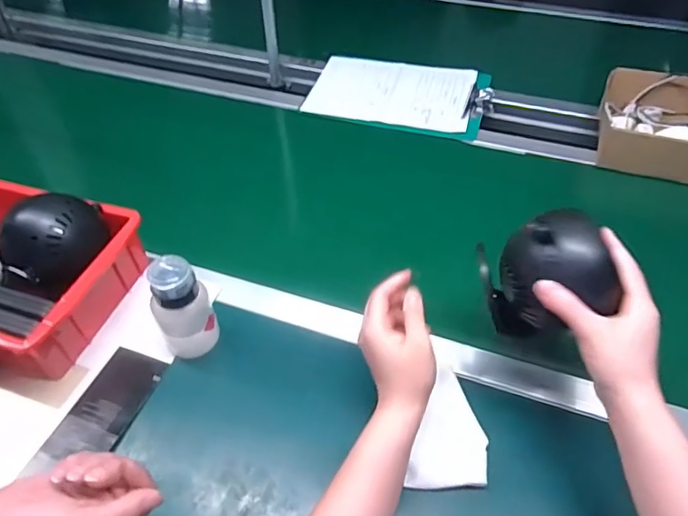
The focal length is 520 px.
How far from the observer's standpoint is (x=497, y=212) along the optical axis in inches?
34.60

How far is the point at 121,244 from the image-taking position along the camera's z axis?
0.59m

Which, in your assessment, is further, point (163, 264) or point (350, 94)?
point (350, 94)

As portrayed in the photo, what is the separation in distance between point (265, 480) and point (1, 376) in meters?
0.32

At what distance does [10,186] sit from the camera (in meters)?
0.73

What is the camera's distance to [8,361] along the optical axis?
57.1 cm

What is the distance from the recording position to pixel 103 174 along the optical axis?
1488 millimetres

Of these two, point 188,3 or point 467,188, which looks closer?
point 467,188

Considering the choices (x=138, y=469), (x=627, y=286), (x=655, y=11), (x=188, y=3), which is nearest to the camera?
(x=138, y=469)

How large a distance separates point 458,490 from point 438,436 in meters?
0.05

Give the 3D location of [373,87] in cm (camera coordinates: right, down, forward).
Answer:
(5.4, -31.2, 94.5)

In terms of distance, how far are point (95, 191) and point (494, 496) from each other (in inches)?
55.35

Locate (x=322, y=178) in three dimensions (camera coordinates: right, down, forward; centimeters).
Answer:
(-5.8, -21.6, 138.8)

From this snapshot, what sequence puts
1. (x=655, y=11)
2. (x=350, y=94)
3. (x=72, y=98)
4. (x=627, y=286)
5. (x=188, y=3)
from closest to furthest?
(x=627, y=286) → (x=350, y=94) → (x=72, y=98) → (x=188, y=3) → (x=655, y=11)

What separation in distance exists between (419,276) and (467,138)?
0.28 metres

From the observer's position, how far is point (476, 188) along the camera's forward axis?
0.88 meters

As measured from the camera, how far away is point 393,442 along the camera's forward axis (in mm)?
436

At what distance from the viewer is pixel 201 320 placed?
557mm

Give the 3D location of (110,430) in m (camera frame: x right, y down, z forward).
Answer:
(-0.235, 0.174, 0.517)

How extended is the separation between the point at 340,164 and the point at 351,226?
17.3 cm

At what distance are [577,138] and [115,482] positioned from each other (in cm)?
82.5

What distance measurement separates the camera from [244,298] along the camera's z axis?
26.40 inches

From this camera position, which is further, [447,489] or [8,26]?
[8,26]
